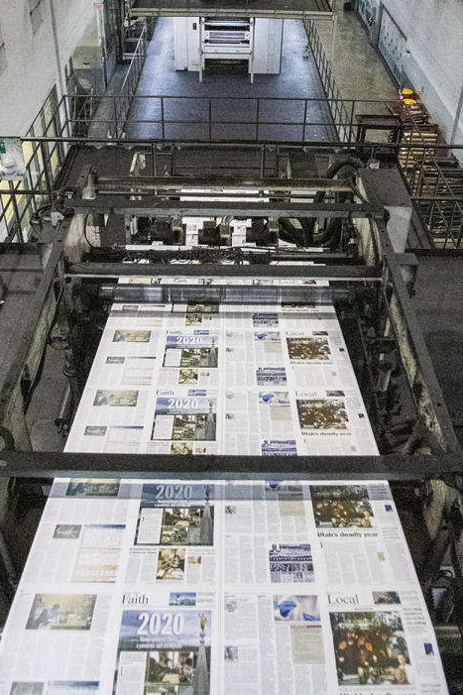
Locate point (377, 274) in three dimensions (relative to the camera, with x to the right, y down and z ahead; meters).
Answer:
(0.84, -0.44, 3.78)

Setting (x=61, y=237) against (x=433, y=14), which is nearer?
(x=61, y=237)

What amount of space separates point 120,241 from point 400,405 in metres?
2.68

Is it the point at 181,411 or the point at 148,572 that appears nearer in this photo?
the point at 148,572

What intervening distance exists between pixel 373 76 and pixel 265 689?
587 inches

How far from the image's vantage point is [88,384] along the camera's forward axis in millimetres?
3374

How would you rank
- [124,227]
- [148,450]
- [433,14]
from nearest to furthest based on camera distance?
[148,450], [124,227], [433,14]

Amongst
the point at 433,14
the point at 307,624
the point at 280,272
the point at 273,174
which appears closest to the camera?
the point at 307,624

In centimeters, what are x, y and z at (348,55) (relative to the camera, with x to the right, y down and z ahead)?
(299, -745, 1588)

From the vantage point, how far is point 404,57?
13504 millimetres

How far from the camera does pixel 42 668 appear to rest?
2.38m

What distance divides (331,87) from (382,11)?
370cm

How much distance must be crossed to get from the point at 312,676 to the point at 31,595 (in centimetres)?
102

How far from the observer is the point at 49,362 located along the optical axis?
5.10 metres

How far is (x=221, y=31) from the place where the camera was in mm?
13663

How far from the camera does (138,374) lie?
135 inches

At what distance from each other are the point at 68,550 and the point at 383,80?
14454 mm

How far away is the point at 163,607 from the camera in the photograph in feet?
8.26

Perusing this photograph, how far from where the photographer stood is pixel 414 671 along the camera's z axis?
7.79 feet

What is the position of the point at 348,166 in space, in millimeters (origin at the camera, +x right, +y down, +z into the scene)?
(936, -1457, 5119)

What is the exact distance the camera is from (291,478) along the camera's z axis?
8.63ft

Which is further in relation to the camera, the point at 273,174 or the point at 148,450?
the point at 273,174

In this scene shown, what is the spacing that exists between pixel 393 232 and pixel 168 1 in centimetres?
1080
